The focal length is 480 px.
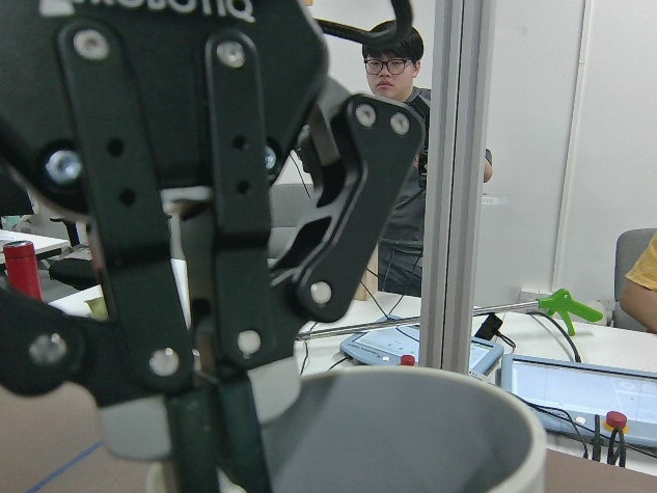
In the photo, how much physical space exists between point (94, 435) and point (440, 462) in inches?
25.21

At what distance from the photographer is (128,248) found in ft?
0.346

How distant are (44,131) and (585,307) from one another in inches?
47.82

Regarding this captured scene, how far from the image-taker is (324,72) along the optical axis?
135mm

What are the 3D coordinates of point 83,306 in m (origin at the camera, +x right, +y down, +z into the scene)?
(-0.676, 0.166, 1.328)

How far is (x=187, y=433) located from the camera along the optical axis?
0.114m

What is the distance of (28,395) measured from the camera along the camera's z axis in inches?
3.90

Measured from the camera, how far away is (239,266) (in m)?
0.120

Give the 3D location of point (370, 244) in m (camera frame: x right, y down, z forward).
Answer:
(0.012, -0.001, 0.139)

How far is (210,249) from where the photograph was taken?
0.118 m

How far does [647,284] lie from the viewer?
3.952 ft

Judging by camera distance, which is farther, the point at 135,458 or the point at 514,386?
the point at 514,386

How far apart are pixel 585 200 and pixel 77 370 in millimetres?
2484

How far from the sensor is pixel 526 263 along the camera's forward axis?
241.9 centimetres

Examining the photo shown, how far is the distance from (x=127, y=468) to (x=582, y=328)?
1.059 m

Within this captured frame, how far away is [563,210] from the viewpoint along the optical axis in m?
2.275

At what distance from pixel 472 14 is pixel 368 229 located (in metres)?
0.456

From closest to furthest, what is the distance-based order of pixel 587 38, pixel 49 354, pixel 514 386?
1. pixel 49 354
2. pixel 514 386
3. pixel 587 38

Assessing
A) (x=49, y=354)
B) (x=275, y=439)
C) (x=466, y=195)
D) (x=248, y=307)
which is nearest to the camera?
(x=49, y=354)

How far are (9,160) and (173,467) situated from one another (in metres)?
0.077

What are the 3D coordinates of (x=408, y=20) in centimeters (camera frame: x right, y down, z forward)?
(2.5, -7.0, 14.9)

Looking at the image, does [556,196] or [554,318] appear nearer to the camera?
[554,318]

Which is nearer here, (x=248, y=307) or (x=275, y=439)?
(x=248, y=307)
